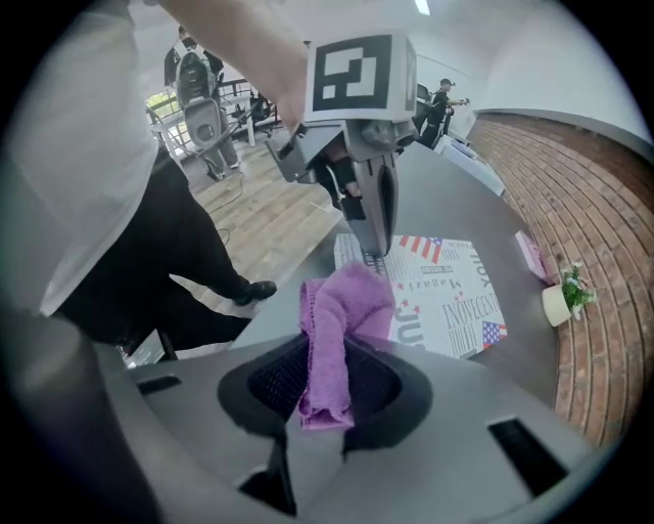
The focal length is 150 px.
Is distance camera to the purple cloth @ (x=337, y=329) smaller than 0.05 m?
No.
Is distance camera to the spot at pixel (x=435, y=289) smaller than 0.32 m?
Yes.
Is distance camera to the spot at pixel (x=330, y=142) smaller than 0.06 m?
No.
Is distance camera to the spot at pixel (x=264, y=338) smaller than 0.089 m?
No.
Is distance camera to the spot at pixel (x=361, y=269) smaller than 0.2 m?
Yes.
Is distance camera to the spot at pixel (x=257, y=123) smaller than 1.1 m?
No.
